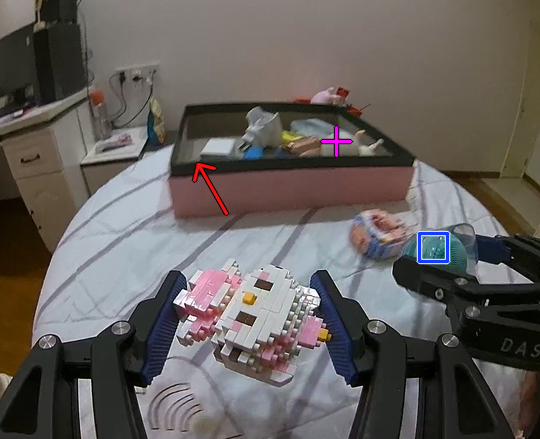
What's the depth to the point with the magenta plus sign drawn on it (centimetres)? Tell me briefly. Depth: 27.5 cm.
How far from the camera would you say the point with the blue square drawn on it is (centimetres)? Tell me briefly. It's about 13.5 cm away.
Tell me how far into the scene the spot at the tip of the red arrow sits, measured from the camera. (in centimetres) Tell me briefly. I'd say 23.0 cm.
